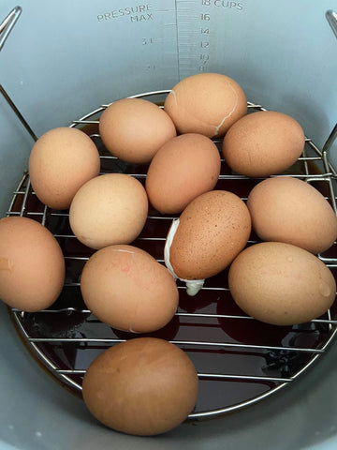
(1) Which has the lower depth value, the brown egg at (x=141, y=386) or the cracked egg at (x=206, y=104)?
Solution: Closer: the brown egg
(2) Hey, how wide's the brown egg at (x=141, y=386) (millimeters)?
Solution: Looks like 49 millimeters.
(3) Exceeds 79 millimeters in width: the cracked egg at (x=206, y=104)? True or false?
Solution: false
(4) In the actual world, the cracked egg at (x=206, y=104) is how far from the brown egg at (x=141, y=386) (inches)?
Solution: Somewhere around 6.8 inches.
